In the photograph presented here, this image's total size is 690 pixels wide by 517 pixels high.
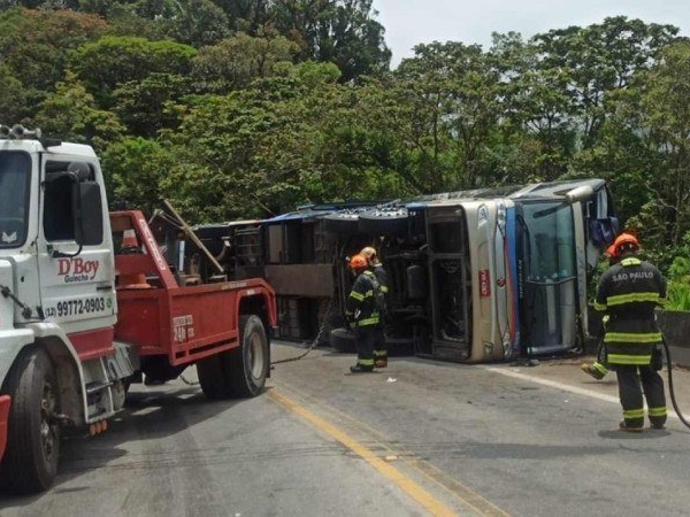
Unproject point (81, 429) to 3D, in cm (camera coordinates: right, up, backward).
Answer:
(-237, -153, -813)

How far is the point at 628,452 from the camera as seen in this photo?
25.5 ft

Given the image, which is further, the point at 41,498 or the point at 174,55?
the point at 174,55

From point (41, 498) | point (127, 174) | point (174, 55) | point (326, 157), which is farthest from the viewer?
point (174, 55)

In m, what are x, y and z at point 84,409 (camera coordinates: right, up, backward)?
(-2.15, -1.25, -7.49)

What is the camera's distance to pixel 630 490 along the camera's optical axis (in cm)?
654

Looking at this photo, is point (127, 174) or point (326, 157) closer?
point (326, 157)

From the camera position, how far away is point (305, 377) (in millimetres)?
13752

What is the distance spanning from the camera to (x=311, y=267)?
18.3 metres

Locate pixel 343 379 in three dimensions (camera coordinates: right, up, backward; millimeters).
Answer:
(-25, -1765, -13219)

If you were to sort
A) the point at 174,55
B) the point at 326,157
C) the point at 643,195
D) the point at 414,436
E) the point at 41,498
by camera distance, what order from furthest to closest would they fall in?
the point at 174,55, the point at 326,157, the point at 643,195, the point at 414,436, the point at 41,498

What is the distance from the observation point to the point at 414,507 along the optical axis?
618 centimetres

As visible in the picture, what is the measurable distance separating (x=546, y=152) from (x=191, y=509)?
2015 cm

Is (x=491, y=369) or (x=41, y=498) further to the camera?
(x=491, y=369)

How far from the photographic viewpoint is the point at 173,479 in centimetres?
724

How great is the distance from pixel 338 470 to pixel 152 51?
63319 mm

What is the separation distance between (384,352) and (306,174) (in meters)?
14.4

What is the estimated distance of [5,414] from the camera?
626 centimetres

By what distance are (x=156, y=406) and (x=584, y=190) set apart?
24.8 feet

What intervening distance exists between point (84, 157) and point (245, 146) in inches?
963

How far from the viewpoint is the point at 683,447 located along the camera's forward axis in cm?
791

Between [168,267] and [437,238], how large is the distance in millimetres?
6280

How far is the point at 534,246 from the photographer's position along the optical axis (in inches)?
569
